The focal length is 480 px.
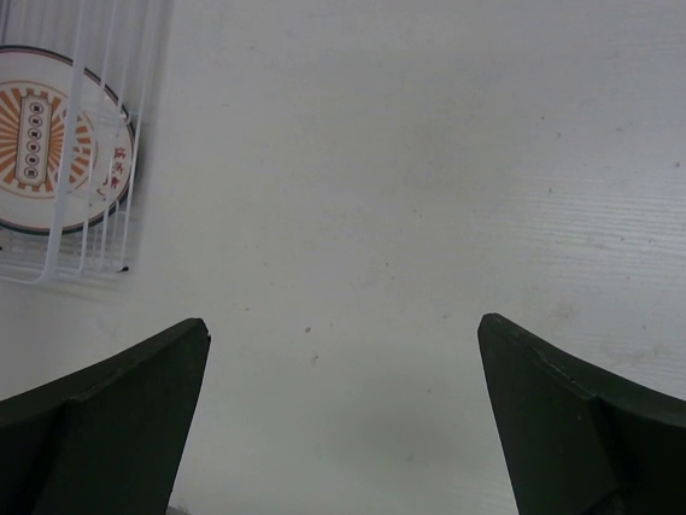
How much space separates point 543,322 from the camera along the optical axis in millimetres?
361

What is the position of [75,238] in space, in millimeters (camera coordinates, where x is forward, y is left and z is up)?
(581, 322, 23)

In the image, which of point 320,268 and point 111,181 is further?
point 111,181

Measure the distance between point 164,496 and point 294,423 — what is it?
0.336 metres

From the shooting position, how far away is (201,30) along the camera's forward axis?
1.731ft

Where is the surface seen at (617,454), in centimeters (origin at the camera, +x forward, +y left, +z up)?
(6.7, -4.0, -2.9)

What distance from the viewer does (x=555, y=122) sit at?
37.0 centimetres

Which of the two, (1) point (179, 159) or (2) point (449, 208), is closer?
(2) point (449, 208)

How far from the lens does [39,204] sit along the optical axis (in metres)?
0.475

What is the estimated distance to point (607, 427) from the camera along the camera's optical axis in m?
0.071

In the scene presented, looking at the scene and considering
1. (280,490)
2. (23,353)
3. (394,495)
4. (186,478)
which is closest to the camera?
(394,495)

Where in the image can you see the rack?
(80, 230)

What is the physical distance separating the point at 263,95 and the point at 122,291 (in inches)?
10.58

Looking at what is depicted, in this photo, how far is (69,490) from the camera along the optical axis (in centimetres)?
8.0

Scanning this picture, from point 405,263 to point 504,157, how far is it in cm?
11.9

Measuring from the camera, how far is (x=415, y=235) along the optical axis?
407mm

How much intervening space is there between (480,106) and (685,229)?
0.180 meters

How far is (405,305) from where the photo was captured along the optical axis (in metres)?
0.406
